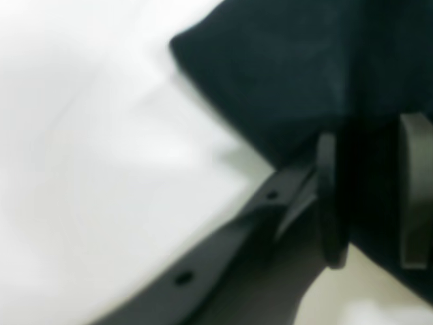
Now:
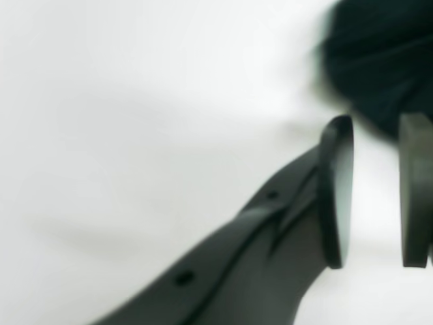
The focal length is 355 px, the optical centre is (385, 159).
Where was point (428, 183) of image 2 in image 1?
moved
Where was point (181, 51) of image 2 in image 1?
out of view
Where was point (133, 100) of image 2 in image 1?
out of view
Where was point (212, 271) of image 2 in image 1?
on the gripper
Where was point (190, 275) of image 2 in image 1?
on the gripper
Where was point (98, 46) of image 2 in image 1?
out of view
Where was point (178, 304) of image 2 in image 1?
on the gripper
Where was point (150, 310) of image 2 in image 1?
on the gripper
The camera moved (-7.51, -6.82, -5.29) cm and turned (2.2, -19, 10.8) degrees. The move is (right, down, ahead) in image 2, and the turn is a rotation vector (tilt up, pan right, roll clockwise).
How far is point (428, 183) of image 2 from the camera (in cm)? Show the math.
In image 1: it moved, so can't triangulate
Depth by eye ≈ 8.8 cm
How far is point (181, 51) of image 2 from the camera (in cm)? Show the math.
In image 1: out of view, so can't triangulate
Depth by eye ≈ 19.4 cm
